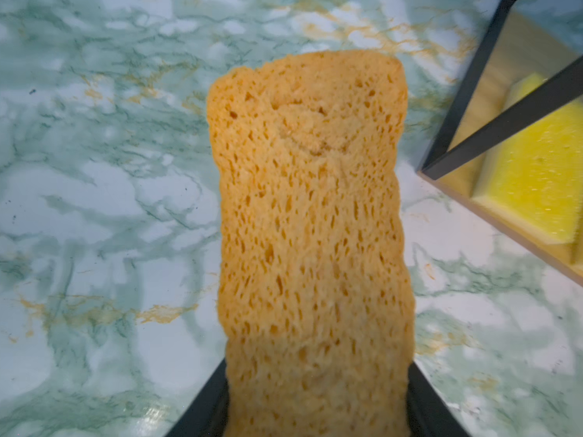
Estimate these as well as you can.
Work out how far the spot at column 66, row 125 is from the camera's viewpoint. 20.3 centimeters.
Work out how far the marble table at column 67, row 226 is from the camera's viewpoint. 19.2 centimeters.
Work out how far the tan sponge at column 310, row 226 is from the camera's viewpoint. 7.0 centimeters.
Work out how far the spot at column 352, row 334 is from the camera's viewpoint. 6.6 centimeters.
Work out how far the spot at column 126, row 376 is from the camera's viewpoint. 18.0 centimeters.
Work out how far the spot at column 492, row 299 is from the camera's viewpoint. 19.4 centimeters.
